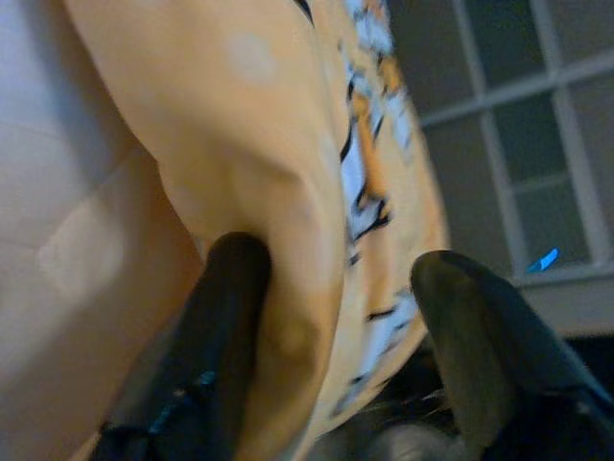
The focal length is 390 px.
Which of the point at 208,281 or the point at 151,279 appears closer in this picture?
the point at 208,281

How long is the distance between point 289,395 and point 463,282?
46 mm

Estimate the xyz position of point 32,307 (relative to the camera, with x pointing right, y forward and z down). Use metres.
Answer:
(-0.059, 0.082, 0.016)

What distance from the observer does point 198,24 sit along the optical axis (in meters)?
0.08

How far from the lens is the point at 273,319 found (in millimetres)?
89

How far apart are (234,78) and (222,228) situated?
3.5 cm

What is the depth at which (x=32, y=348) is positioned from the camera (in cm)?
8.1

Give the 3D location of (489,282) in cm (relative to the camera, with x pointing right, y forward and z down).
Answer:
(3.6, 7.8, 1.0)

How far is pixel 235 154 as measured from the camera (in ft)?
0.28

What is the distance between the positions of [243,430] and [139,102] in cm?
7.6

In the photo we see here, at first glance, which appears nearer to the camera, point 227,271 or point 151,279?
point 227,271

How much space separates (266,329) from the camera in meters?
0.09

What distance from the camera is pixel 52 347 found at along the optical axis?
8.4 cm

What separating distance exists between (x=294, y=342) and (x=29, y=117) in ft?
0.25

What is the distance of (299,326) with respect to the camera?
8.9cm

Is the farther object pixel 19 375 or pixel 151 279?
pixel 151 279

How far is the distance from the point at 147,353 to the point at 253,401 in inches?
1.24

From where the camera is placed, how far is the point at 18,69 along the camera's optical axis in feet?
0.27

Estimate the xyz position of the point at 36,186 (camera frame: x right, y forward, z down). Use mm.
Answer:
(-60, 85, -10)

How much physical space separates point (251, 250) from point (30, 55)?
63mm

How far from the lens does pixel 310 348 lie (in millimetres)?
89
